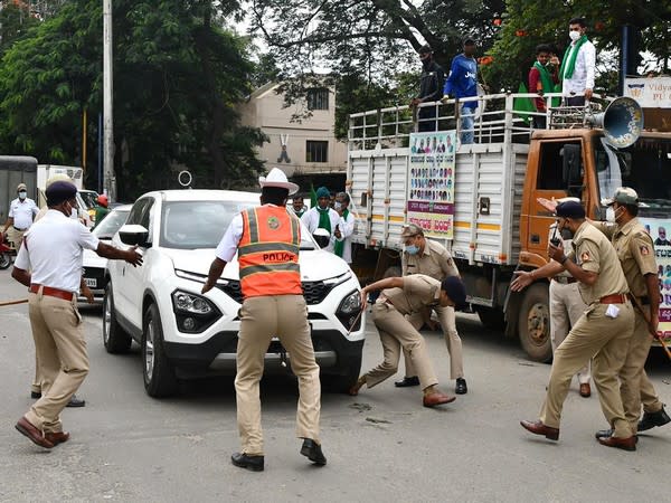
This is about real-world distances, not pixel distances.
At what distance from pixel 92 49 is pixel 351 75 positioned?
1173 centimetres

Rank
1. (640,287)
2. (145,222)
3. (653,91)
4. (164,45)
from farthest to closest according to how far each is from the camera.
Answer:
(164,45) > (653,91) > (145,222) > (640,287)

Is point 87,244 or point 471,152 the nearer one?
point 87,244

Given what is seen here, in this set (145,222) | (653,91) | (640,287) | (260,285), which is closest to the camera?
(260,285)

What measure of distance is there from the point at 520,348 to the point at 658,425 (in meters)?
4.63

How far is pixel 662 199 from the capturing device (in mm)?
9812

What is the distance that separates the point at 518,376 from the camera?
945cm

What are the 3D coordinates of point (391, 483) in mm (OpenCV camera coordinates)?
(330, 1356, 5520)

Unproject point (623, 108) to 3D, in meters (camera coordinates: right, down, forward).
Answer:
(2.93, -1.45, 9.61)

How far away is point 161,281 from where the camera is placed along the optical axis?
7535 mm

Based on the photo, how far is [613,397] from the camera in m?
6.57

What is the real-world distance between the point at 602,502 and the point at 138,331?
4.45 metres

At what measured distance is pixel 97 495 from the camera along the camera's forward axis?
5195mm

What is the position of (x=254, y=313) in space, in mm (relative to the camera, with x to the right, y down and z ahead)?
(-493, 377, 5742)

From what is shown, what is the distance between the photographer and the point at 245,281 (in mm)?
5801

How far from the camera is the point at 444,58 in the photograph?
25.7 meters

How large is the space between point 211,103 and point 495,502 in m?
31.5

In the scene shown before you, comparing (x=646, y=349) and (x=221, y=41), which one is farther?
(x=221, y=41)

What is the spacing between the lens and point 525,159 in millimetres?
10727

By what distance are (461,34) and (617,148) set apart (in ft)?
52.3

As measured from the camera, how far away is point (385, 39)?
26953 mm

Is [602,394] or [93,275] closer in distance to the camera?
[602,394]

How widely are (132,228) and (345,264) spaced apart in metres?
1.83
